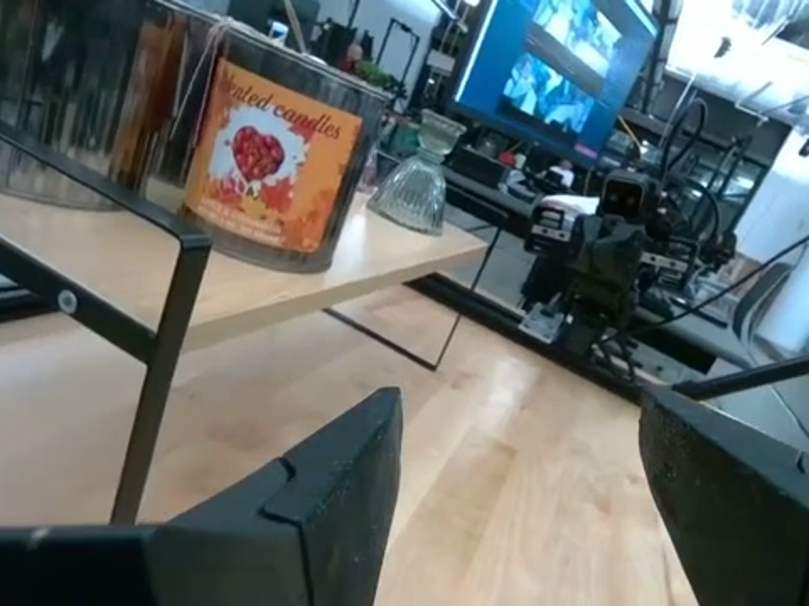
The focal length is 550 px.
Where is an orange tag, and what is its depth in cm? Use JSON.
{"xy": [277, 135], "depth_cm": 22.7}
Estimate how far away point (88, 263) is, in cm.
18.7
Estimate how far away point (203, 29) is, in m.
0.237
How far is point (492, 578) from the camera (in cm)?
34.0
